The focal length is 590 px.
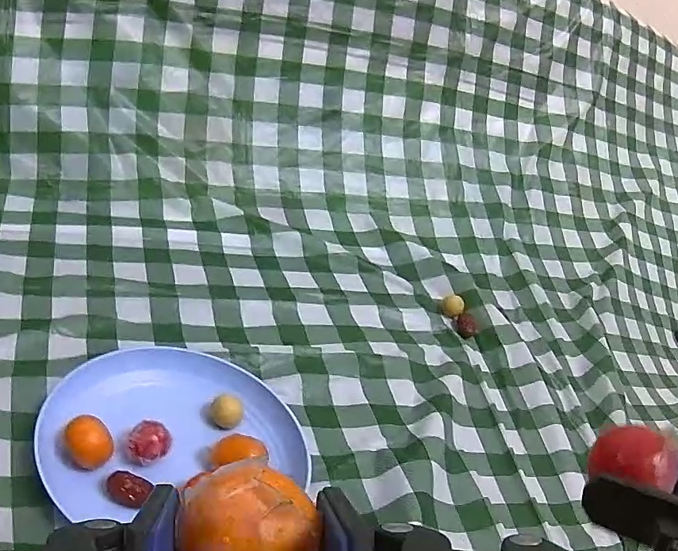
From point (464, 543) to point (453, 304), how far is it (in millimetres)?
323

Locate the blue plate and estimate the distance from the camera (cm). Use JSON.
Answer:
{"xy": [142, 382], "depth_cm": 45.0}

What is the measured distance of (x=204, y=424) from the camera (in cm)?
44.1

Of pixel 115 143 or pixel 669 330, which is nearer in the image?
pixel 115 143

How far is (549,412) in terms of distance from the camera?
1.949 feet

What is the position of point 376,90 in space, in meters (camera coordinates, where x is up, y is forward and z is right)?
(0.261, 0.805, 0.057)

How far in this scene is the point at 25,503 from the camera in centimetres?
33.1

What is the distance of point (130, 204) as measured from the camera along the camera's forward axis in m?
0.663

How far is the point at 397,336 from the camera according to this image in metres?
0.632

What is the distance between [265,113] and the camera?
745 mm

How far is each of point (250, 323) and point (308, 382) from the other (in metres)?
0.095

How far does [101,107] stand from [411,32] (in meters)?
0.440

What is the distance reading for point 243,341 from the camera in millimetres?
554

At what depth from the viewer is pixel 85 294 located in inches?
20.63

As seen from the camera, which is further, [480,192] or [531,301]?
[480,192]

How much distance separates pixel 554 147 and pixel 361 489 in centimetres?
71.0

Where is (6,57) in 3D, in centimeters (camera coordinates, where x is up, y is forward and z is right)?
(26.6, 56.7, -36.7)

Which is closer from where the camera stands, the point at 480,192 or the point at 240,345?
the point at 240,345
